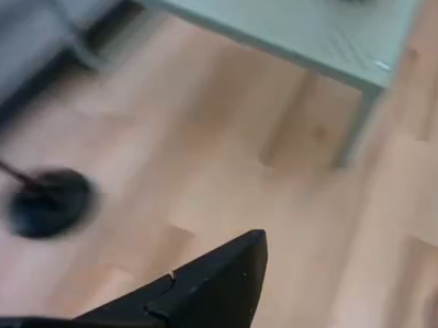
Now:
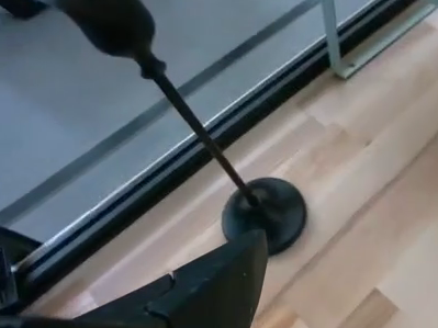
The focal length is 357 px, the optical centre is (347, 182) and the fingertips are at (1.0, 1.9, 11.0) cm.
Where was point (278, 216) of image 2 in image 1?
[59, 196]
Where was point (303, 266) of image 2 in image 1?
[102, 226]
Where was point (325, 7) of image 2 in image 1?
[57, 9]
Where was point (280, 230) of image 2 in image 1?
[65, 207]
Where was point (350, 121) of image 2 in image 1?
[114, 106]
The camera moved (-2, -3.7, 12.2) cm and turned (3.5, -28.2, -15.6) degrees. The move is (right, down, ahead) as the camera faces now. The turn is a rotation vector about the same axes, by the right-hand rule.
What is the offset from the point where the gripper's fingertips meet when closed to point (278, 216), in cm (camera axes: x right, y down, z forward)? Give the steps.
Same point in image 1: (59, 196)
Lens distortion: small
Corrected for the turn = (59, 196) rotated by (-3.5, 28.2, 15.6) degrees = (281, 172)
Parallax in y = 172 - 216 = -44 px
Pixels from centre = 172 - 182 = -10 px
Depth = (focal length * move down - pixels from centre * move ahead) / parallax = (357 * (-3.7) - (-10) * 12.2) / (-44) = (-1320.9 - (-122)) / (-44) = -1198.9 / (-44) = 27.2 cm
Right of the camera = (x - centre x) * depth / focal length = (278 - 347) * 27.2 / 357 = -5.3 cm
Down from the camera = (y - centre y) * depth / focal length = (216 - 182) * 27.2 / 357 = 2.6 cm
From the fingertips = (right, down, depth) - fingertips = (-5.3, 2.6, 27.2) - (1.0, 1.9, 11.0) = (-6.3, 0.7, 16.2) cm
Between the fingers? no
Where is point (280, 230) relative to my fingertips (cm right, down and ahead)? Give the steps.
Same point in image 1: (65, 207)
Lens distortion: small
Corrected for the turn = (65, 207) rotated by (-3.5, 28.2, 15.6) degrees = (282, 182)
Parallax in y = 182 - 230 = -48 px
Pixels from centre = 182 - 182 = 0 px
Depth = (focal length * move down - pixels from centre * move ahead) / parallax = (357 * (-3.7) - 0 * 12.2) / (-48) = (-1320.9 - 0) / (-48) = -1320.9 / (-48) = 27.5 cm
Right of the camera = (x - centre x) * depth / focal length = (280 - 347) * 27.5 / 357 = -5.2 cm
Down from the camera = (y - centre y) * depth / focal length = (230 - 182) * 27.5 / 357 = 3.7 cm
From the fingertips = (right, down, depth) - fingertips = (-5.2, 3.7, 27.5) - (1.0, 1.9, 11.0) = (-6.2, 1.8, 16.5) cm
Between the fingers? no
